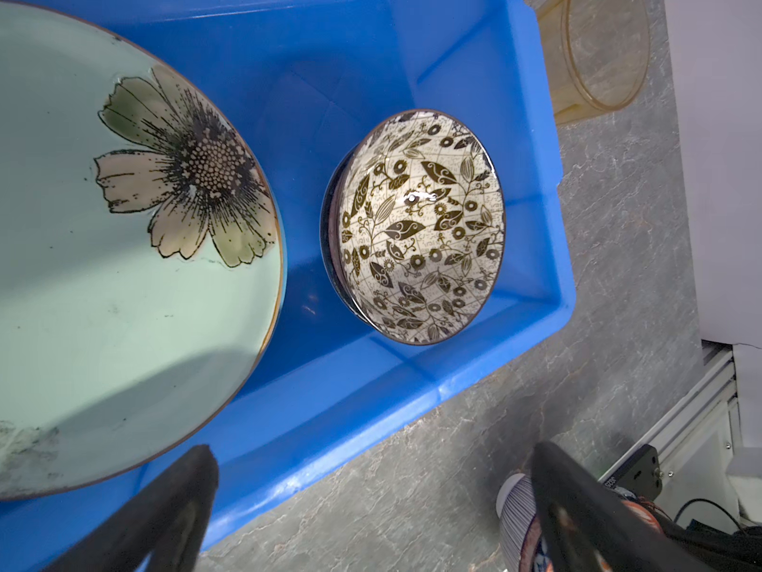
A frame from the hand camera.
Query: Could you tell me how far to the left or right the pale green flower plate @ (x=95, y=255) is from the fingers (mm)? Use a full sentence.
Result: The off-center distance of the pale green flower plate @ (x=95, y=255) from the gripper centerline is 133 millimeters to the left.
Query: depth from camera for the pale green flower plate @ (x=95, y=255)
Give it in mm. Use a full sentence.
Result: Along the camera's viewing axis, the pale green flower plate @ (x=95, y=255) is 159 millimeters out.
Query: In the direction the gripper is pointing, how far off is the bright blue plastic bin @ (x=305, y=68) (mm)? Use a full sentence.
Result: The approach depth from the fingertips to the bright blue plastic bin is about 194 millimeters.
Query: To line the hand up with the bright blue plastic bin, how far left or right, and how far up or down (mm)? Use a full sentence.
Result: To line the gripper up with the bright blue plastic bin, it should move 39 millimeters to the left and 110 millimeters up.
